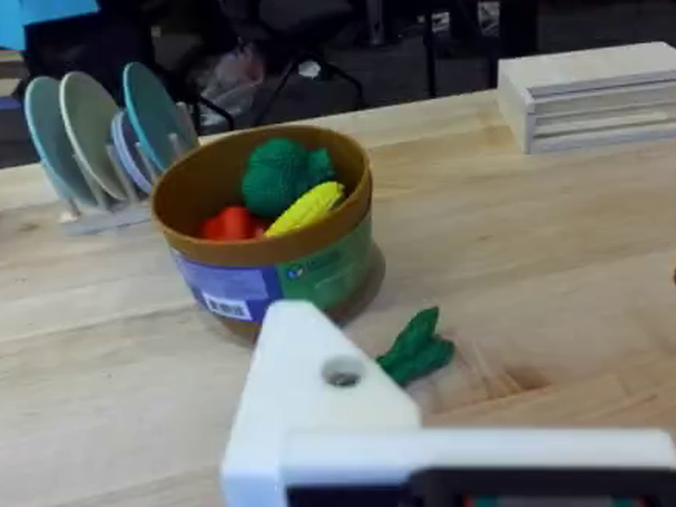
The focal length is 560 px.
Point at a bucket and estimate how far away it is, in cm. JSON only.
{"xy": [315, 265], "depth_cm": 33.7}
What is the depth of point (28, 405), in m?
0.355
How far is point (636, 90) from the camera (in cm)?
54.9
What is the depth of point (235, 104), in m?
2.632
